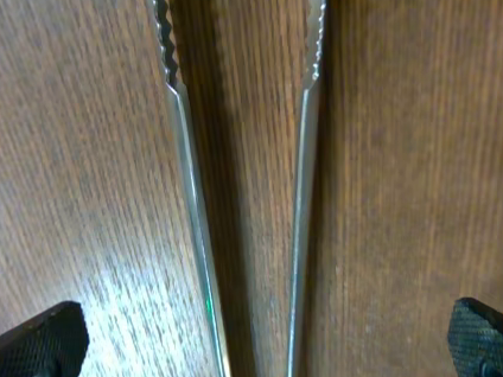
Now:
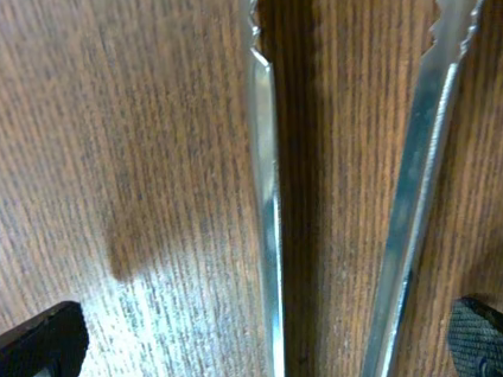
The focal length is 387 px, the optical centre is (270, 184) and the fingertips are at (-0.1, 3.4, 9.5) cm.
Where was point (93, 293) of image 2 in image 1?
[65, 275]
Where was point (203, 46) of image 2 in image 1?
[138, 78]
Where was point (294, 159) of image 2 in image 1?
[215, 162]
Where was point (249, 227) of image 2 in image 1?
[184, 217]
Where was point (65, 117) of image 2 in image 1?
[36, 135]
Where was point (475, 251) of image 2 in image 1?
[361, 227]
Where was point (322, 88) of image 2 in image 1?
[230, 106]
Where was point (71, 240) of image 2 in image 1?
[46, 232]
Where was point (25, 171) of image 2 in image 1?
[5, 178]
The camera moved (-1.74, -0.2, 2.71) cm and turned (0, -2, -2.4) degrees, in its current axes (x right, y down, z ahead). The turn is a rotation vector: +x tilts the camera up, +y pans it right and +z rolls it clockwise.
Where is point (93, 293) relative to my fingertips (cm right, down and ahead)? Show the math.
In image 1: (65, 275)
Lens distortion: small
Corrected for the turn = (65, 275) rotated by (0, 2, 2.4) degrees = (78, 265)
Parallax in y = 265 - 293 = -28 px
Pixels from centre = 265 - 184 = 81 px
Depth = (focal length * move down - pixels from centre * move ahead) / parallax = (387 * (-0.2) - 81 * 2.71) / (-28) = (-77.4 - 219.51) / (-28) = -296.91 / (-28) = 10.6 cm
Right of the camera = (x - centre x) * depth / focal length = (93 - 270) * 10.6 / 387 = -4.8 cm
Down from the camera = (y - centre y) * depth / focal length = (293 - 184) * 10.6 / 387 = 3.0 cm
From the fingertips = (right, down, depth) - fingertips = (-4.8, 3.0, 10.6) - (-0.1, 3.4, 9.5) = (-4.7, -0.4, 1.1) cm
Between the fingers? maybe
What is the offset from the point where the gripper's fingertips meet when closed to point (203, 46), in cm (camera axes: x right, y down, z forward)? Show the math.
In image 1: (138, 78)
Lens distortion: small
Corrected for the turn = (138, 78) rotated by (0, 2, 2.4) degrees = (157, 74)
Parallax in x = 157 - 203 = -46 px
Pixels from centre = 157 - 270 = -113 px
Depth = (focal length * move right - pixels from centre * move ahead) / parallax = (387 * (-1.74) - (-113) * 2.71) / (-46) = (-673.38 - (-306.23)) / (-46) = -367.15 / (-46) = 8.0 cm
Right of the camera = (x - centre x) * depth / focal length = (203 - 270) * 8.0 / 387 = -1.4 cm
Down from the camera = (y - centre y) * depth / focal length = (46 - 184) * 8.0 / 387 = -2.9 cm
From the fingertips = (right, down, depth) - fingertips = (-1.4, -2.9, 8.0) - (-0.1, 3.4, 9.5) = (-1.3, -6.3, -1.5) cm
Between the fingers? no
